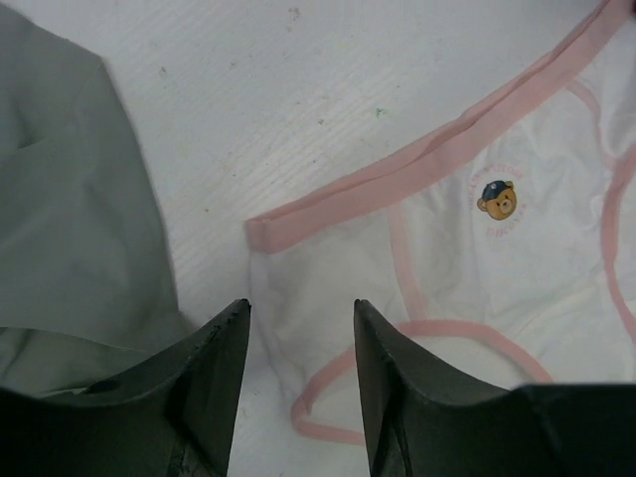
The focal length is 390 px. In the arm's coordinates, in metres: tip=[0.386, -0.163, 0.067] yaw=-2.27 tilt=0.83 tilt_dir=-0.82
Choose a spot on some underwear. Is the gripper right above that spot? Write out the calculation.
Underwear: at (487, 238)
Spot straight below the gripper: (293, 286)
Offset right in the image ~ 0.112 m
Offset up in the image ~ 0.026 m
Image right, in the arm's axes = (cos(yaw), sin(yaw)) = (cos(-2.27), sin(-2.27)) = (-0.644, -0.765)
Image up, in the arm's axes = (-sin(yaw), cos(yaw)) = (0.765, -0.644)
Move = offset right * image right + offset up * image up = 0.112 * (-0.644, -0.765) + 0.026 * (0.765, -0.644) = (-0.052, -0.102) m
New position = tip + move = (0.386, -0.163) + (-0.052, -0.102) = (0.334, -0.265) m
Length of the move = sqrt((-0.052)**2 + (-0.102)**2) = 0.114 m
Lined up (within 0.02 m)? 0.114 >= 0.02, so no
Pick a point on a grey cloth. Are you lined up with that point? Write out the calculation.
Grey cloth: at (89, 307)
Spot straight below the gripper: (293, 286)
Offset right in the image ~ -0.089 m
Offset up in the image ~ -0.004 m
Image right, in the arm's axes = (cos(yaw), sin(yaw)) = (cos(-2.27), sin(-2.27)) = (-0.644, -0.765)
Image up, in the arm's axes = (-sin(yaw), cos(yaw)) = (0.765, -0.644)
Move = offset right * image right + offset up * image up = -0.089 * (-0.644, -0.765) + (-0.004) * (0.765, -0.644) = (0.054, 0.071) m
New position = tip + move = (0.386, -0.163) + (0.054, 0.071) = (0.440, -0.092) m
Length of the move = sqrt(0.054**2 + 0.071**2) = 0.089 m
Lined up (within 0.02 m)? 0.089 >= 0.02, so no
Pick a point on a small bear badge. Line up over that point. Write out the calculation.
Small bear badge: at (498, 201)
Spot straight below the gripper: (293, 286)
Offset right in the image ~ 0.118 m
Offset up in the image ~ 0.047 m
Image right, in the arm's axes = (cos(yaw), sin(yaw)) = (cos(-2.27), sin(-2.27)) = (-0.644, -0.765)
Image up, in the arm's axes = (-sin(yaw), cos(yaw)) = (0.765, -0.644)
Move = offset right * image right + offset up * image up = 0.118 * (-0.644, -0.765) + 0.047 * (0.765, -0.644) = (-0.040, -0.121) m
New position = tip + move = (0.386, -0.163) + (-0.040, -0.121) = (0.346, -0.284) m
Length of the move = sqrt((-0.040)**2 + (-0.121)**2) = 0.127 m
Lined up already (within 0.02 m)? 0.127 >= 0.02, so no
